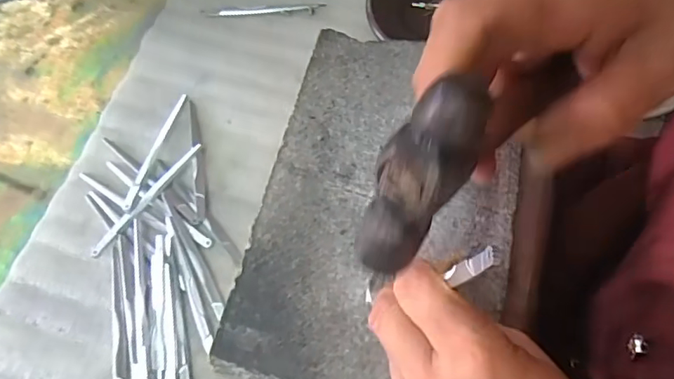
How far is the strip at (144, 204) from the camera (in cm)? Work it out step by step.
Edges: (199, 143), (91, 251)
True span ≈ 10.9 cm
Span in pixels = √((199 − 91)² + (251 − 143)²) = 153 px
Focal length ≈ 520 px
Depth = focal length × true span / span in pixels = 520 × 10.9 / 153 = 37.0 cm
